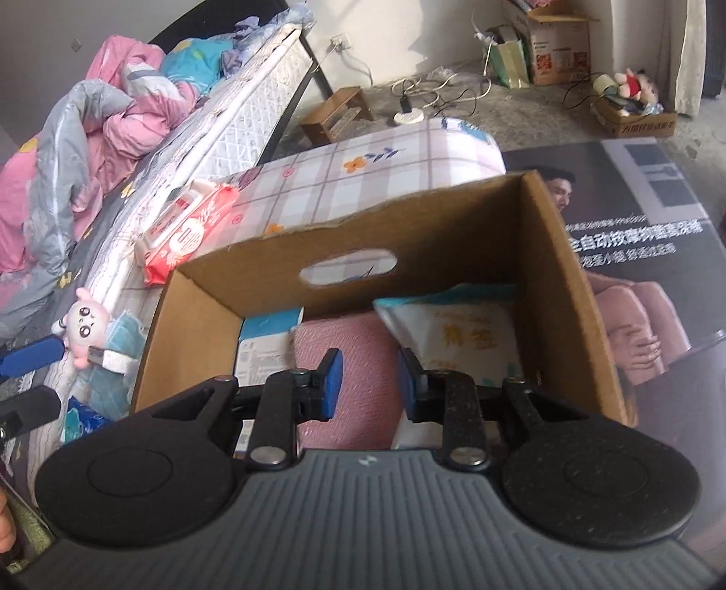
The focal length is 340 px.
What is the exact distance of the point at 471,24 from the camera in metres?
1.292

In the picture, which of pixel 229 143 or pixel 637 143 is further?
pixel 229 143

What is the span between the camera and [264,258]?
0.821 ft

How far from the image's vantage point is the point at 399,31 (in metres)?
1.389

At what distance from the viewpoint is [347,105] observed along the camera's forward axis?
1319mm

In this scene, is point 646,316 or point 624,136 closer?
point 646,316

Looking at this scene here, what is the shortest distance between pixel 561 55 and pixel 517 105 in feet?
1.210

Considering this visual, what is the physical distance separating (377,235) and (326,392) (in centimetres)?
14.8

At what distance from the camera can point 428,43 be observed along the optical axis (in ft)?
4.687

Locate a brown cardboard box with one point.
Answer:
[558,291]

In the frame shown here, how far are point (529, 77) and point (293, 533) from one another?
1669 mm

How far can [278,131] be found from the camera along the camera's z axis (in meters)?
1.147

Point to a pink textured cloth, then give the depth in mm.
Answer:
[359, 345], 246 mm

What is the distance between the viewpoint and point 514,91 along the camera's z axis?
120.4 centimetres

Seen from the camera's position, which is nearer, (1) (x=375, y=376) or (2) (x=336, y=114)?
(1) (x=375, y=376)

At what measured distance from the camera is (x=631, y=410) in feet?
0.702

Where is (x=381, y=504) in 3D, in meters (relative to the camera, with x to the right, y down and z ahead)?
(0.002, 0.036, 0.045)

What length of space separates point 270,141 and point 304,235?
1.028 metres

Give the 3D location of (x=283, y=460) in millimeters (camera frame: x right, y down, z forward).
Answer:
(-16, 34, 55)
